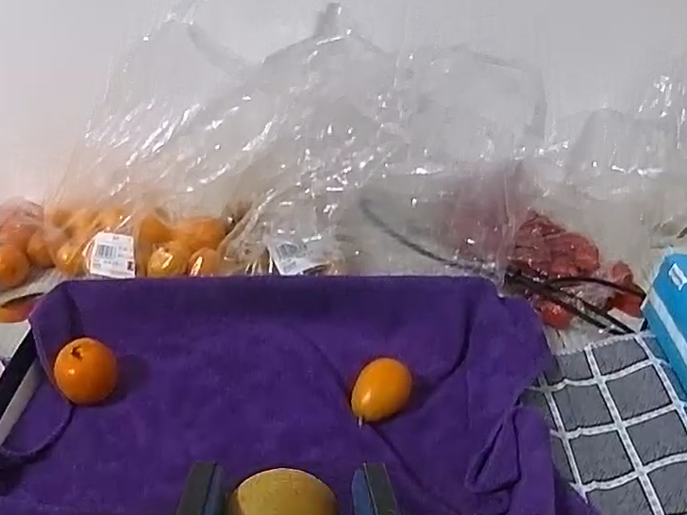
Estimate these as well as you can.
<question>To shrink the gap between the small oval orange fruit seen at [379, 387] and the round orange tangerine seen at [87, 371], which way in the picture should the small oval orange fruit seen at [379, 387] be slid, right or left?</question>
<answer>left</answer>
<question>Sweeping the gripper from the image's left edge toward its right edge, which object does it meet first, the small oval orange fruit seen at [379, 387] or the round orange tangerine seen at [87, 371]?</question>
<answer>the round orange tangerine</answer>
